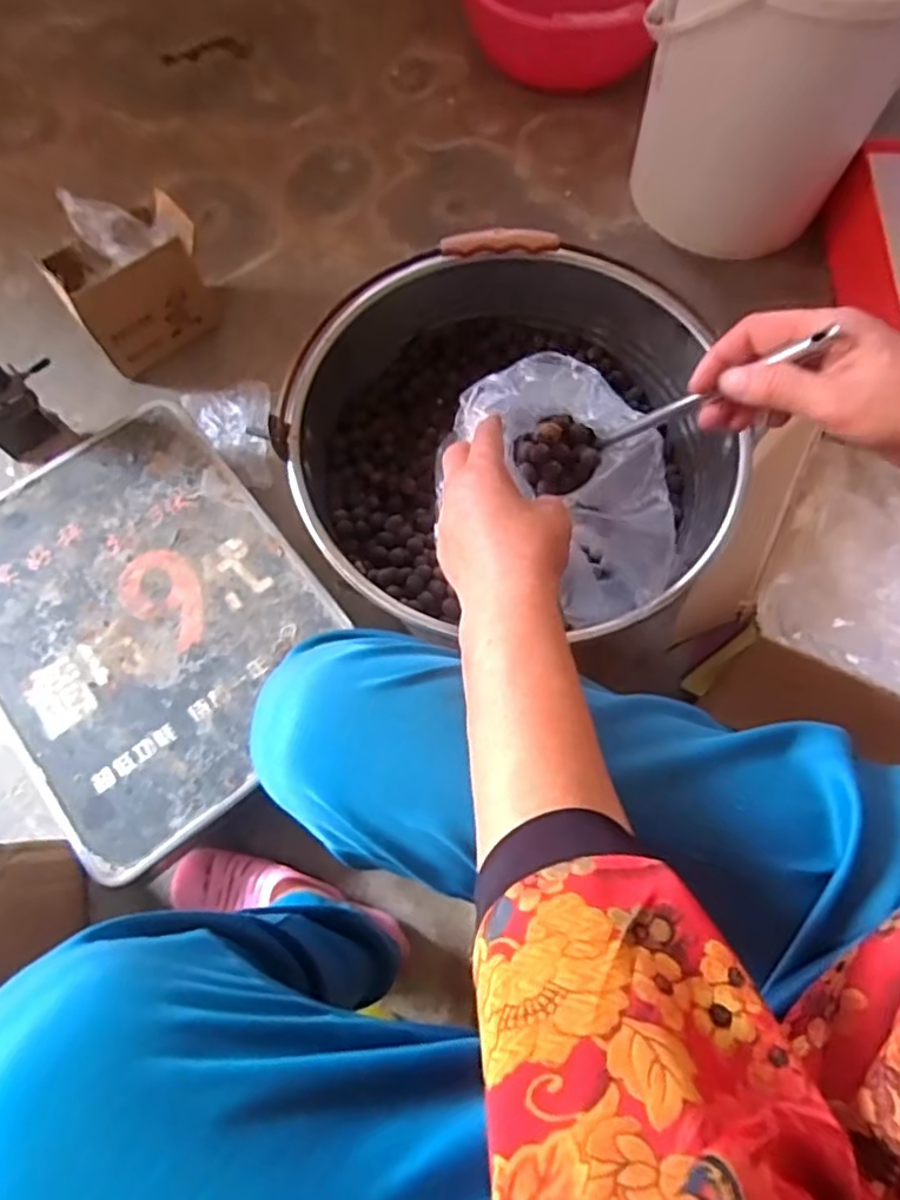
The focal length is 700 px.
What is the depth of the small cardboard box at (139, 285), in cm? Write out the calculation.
Opposite edges: (154, 189), (153, 369)
Actual span ≈ 21.5 cm
Span in the image = √((154 − 153)² + (369 − 189)²) = 180 px
Depth = focal length × actual span / span in the image = 700 × 21.5 / 180 = 83.6 cm
